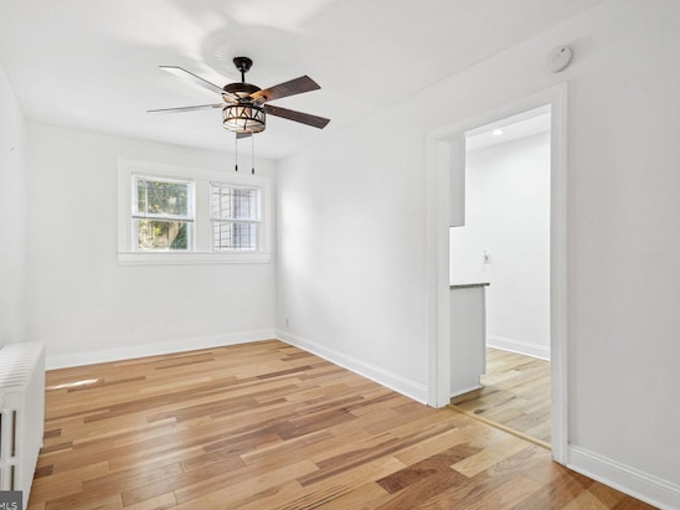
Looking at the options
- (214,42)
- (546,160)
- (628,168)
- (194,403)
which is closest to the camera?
(628,168)

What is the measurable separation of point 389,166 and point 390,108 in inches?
20.5

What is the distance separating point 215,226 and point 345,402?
118 inches

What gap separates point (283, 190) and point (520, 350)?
3.64 meters

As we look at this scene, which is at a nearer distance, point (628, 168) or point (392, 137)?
point (628, 168)

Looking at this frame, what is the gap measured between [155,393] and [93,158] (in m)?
2.68

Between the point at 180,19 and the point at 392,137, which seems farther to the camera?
the point at 392,137

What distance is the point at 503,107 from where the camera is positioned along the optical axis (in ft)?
8.78

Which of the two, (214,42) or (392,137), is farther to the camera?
(392,137)

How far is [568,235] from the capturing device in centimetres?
234

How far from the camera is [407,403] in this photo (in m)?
3.29

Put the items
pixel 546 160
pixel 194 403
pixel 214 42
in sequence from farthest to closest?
pixel 546 160 → pixel 194 403 → pixel 214 42

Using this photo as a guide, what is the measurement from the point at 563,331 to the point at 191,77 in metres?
2.58

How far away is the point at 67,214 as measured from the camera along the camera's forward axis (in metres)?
4.24

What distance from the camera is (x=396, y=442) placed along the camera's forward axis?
2.64 m

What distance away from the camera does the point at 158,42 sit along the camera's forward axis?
250 cm

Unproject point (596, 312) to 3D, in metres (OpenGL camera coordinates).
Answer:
(1.41, -0.31, -2.23)

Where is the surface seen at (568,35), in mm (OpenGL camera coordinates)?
(1319, 1267, -2328)

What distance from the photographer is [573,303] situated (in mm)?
2324

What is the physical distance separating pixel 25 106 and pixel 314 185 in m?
2.87

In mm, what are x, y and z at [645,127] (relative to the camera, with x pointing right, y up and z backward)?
(1531, 641, -2031)

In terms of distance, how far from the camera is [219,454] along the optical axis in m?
2.47

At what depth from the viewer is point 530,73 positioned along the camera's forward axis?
8.31ft
